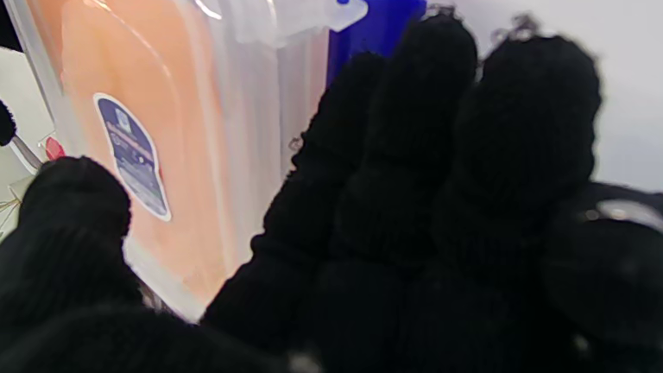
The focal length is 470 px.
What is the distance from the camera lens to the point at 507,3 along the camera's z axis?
0.132 metres

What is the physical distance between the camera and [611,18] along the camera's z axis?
0.118 m

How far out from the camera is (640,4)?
0.112 metres

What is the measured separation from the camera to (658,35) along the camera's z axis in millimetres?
113

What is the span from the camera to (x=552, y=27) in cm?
12.8
